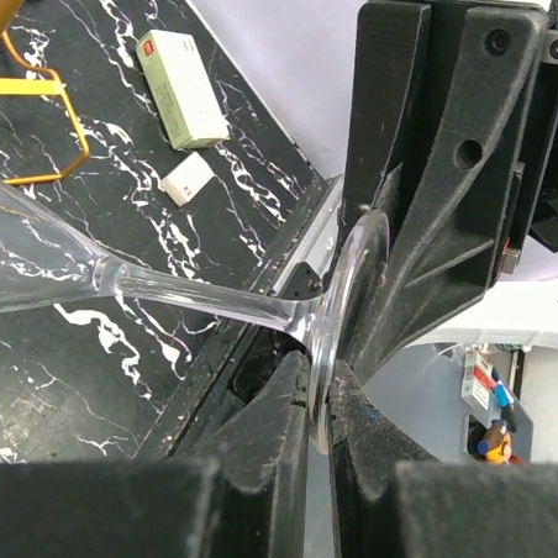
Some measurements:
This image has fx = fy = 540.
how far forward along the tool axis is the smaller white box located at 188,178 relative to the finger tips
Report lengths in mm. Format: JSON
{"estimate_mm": 356}
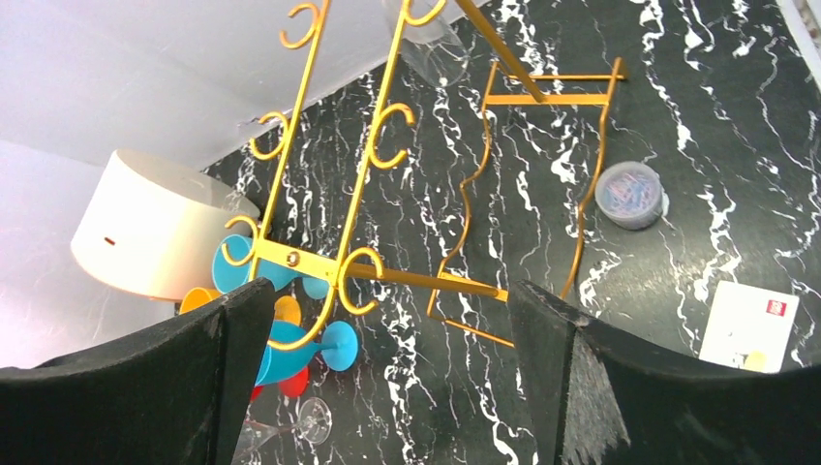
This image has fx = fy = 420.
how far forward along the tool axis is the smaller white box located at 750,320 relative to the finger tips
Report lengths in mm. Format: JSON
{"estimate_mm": 88}
